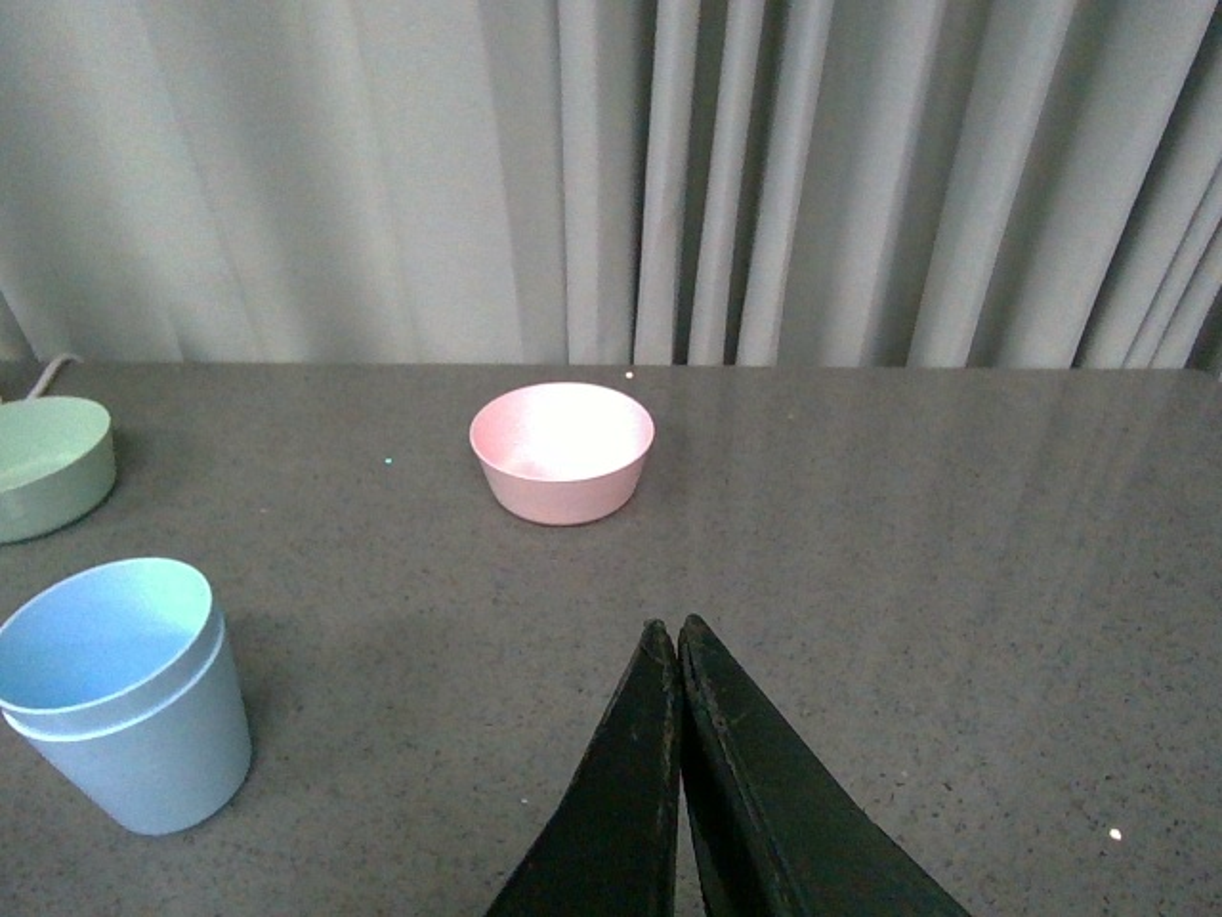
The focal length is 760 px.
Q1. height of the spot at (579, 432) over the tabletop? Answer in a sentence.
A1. Its height is 1.7 cm.

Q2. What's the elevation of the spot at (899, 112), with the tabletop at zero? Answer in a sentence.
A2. Its height is 21.2 cm.

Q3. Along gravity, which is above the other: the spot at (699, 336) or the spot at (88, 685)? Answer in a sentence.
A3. The spot at (88, 685) is higher.

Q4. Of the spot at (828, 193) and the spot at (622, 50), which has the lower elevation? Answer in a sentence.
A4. It's the spot at (828, 193).

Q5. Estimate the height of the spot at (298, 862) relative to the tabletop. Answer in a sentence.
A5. It's 0.0 cm up.

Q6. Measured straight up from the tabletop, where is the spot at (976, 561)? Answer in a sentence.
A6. It's 0.0 cm up.

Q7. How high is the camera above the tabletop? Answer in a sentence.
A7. The camera is at 30.2 cm.

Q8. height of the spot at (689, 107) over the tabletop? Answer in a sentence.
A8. It's 21.5 cm up.

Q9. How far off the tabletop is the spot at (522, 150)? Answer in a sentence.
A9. It's 18.2 cm up.

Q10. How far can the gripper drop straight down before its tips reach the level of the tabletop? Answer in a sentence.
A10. The drop is 22.8 cm.

